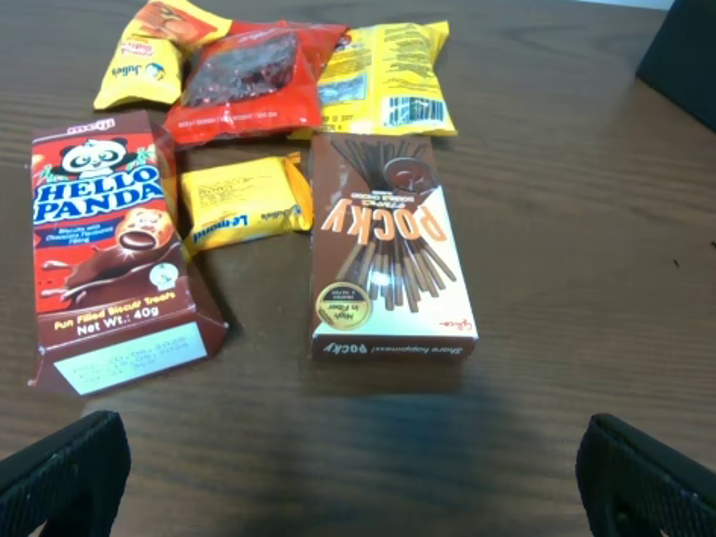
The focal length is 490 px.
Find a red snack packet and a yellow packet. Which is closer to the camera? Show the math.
Red snack packet: pixel (249, 97), depth ≈ 30.8 cm
Yellow packet: pixel (249, 196), depth ≈ 26.6 cm
Comparison: 26.6 < 30.8
Answer: yellow packet
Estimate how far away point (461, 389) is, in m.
0.233
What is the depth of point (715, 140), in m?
0.390
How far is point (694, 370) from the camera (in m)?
0.251
